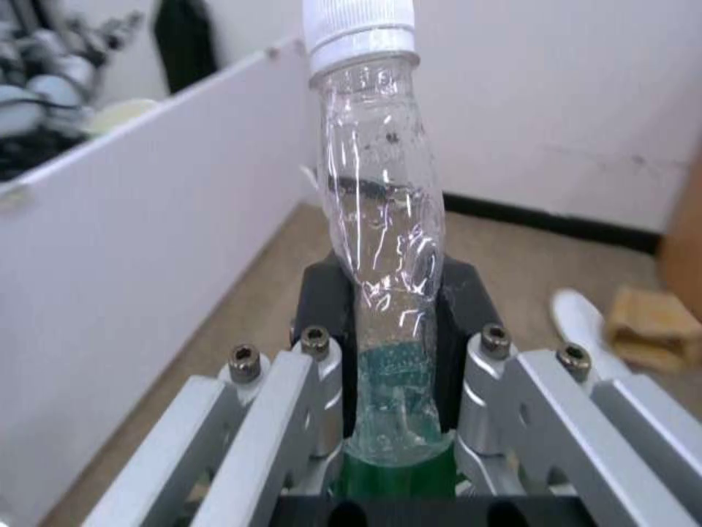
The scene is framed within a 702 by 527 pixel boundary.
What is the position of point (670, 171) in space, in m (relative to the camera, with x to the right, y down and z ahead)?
(0.842, -0.181, 0.931)

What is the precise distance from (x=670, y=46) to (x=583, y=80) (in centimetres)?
17.1

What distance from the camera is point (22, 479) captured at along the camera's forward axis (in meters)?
0.593

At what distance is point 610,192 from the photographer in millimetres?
1006

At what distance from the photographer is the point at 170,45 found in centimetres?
141.0

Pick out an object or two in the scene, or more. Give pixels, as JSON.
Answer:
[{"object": "bottle", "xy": [381, 204]}]

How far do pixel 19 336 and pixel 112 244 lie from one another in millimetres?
178

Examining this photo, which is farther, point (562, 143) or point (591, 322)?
point (562, 143)

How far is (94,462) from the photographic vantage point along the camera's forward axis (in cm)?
70.1

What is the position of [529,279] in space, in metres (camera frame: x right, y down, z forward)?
(0.491, 0.034, 0.978)

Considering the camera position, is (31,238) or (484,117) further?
(484,117)

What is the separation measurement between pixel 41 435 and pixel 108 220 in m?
0.300

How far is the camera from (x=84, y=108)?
893 millimetres

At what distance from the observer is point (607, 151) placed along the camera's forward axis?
966 mm

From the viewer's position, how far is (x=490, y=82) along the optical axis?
1013 millimetres

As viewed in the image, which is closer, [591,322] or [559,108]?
[591,322]

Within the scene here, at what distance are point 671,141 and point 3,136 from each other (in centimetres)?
157.0

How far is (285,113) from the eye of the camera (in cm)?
115.0
